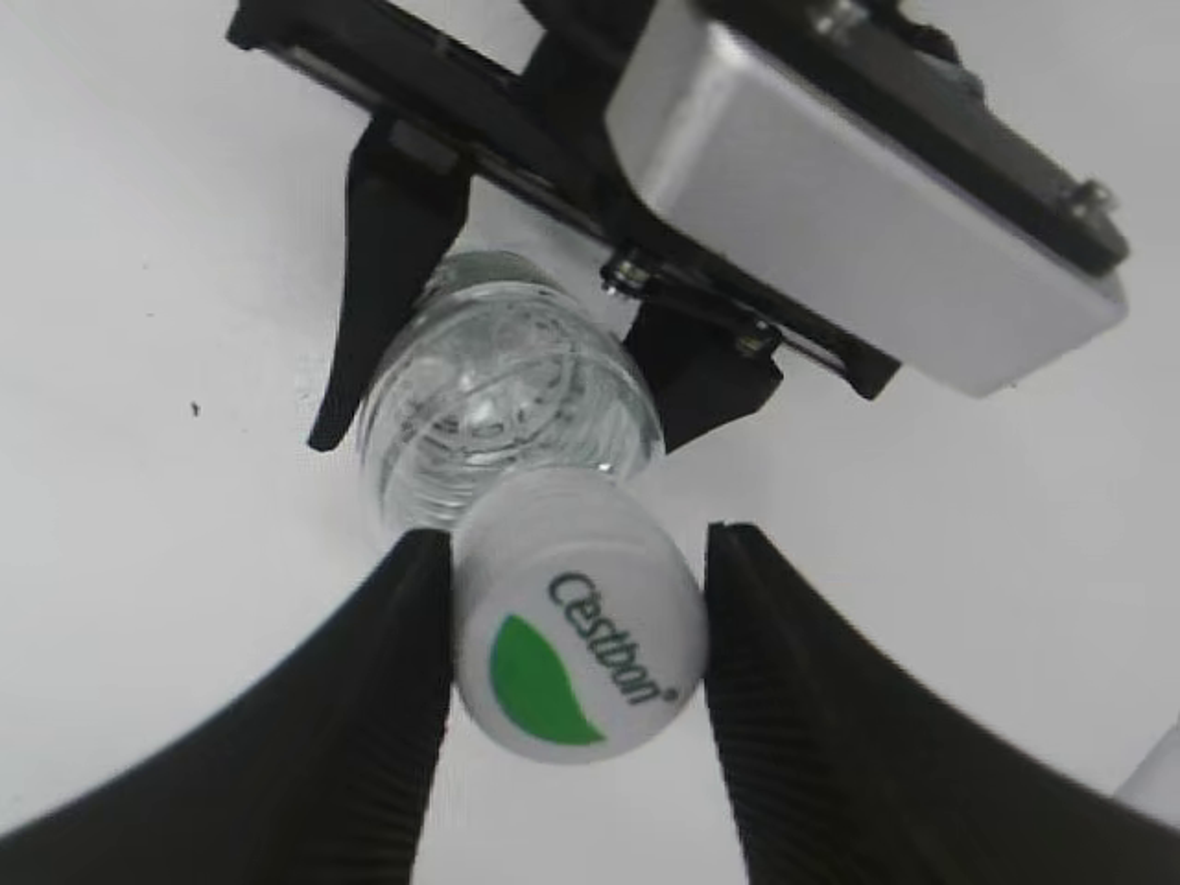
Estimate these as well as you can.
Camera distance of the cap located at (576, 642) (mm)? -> 102 mm
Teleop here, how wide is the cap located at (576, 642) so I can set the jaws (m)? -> 0.029 m
